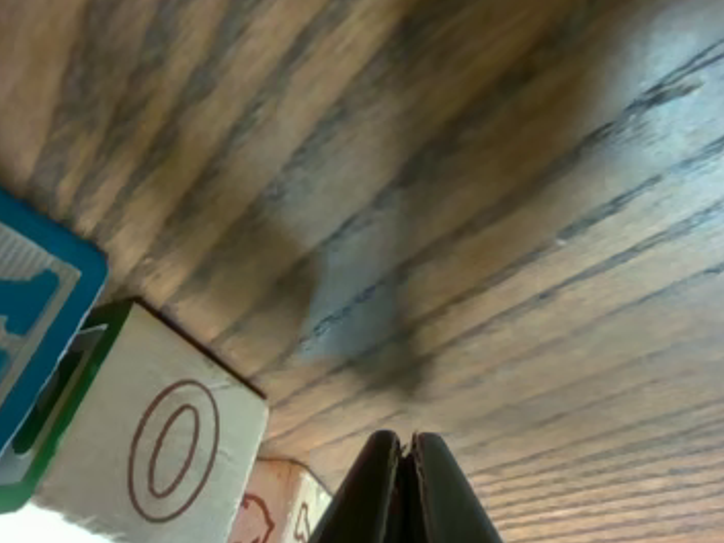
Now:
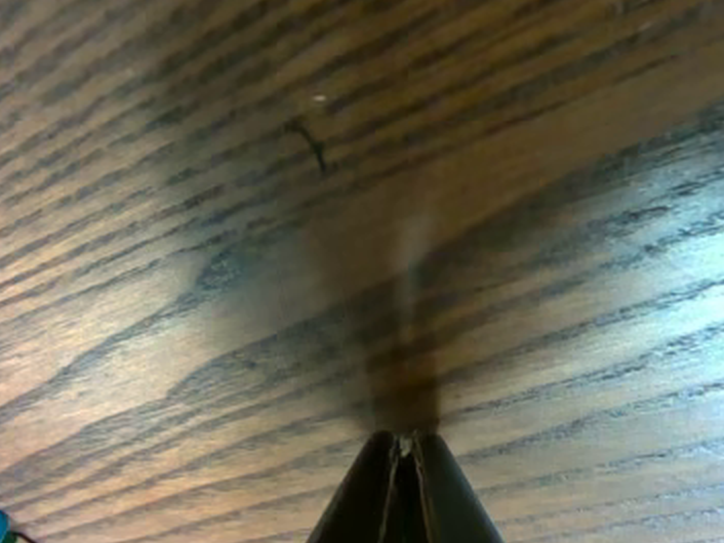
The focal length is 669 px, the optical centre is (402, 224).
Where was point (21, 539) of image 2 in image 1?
[139, 306]
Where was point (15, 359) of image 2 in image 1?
out of view
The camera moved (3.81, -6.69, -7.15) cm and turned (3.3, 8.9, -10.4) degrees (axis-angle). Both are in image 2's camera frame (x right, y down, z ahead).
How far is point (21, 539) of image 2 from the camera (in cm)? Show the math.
In image 1: (139, 306)
Lens distortion: small
Without the rotation = (139, 306) rotated by (-3.3, -8.9, 10.4) degrees = (-7, 290)
Shift in y = 290 - 539 = -249 px
Pixels from centre = 290 - 224 = 66 px
Depth = (focal length × move down - pixels from centre × move ahead) / shift = (669 × (-6.69) - 66 × (-7.15)) / (-249) = (-4475.61 - (-471.9)) / (-249) = -4003.71 / (-249) = 16.1 cm
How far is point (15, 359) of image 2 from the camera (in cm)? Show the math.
In image 1: out of view, so can't triangulate
Estimated depth ≈ 10.4 cm
